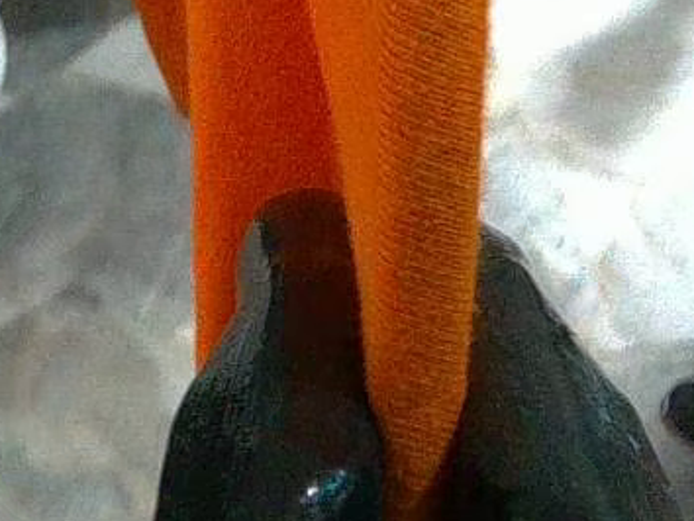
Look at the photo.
Operator: please estimate depth for pixel x=355, y=324
Report lengths in millimetres. Answer in JSON.
Robot: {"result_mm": 64}
Operator: Pixel x=69, y=422 — depth in millimetres? Answer in JSON.
Robot: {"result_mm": 831}
Operator: Depth to pixel x=53, y=482, please. Report lengths in millimetres. Answer in JSON.
Robot: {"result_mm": 810}
Operator: Looking at this photo, what's the depth of pixel x=553, y=143 in millimetres? Answer in JSON.
Robot: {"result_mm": 927}
Operator: Find the distance between pixel x=393, y=63 and the camera. Report lengths in millimetres. Answer in JSON.
Robot: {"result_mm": 56}
